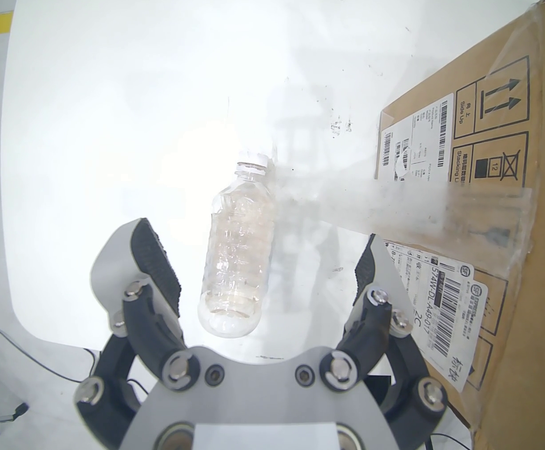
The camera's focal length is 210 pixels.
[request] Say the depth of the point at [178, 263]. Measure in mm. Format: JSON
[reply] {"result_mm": 249}
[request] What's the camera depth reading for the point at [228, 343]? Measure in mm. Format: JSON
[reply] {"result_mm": 269}
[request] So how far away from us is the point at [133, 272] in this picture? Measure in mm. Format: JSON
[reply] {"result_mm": 80}
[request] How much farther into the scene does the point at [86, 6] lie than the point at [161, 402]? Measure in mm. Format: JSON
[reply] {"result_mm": 143}
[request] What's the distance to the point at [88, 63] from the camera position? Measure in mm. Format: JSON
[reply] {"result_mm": 209}
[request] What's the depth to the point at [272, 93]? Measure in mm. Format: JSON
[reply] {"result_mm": 227}
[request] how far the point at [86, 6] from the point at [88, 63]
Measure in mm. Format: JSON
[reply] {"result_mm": 67}
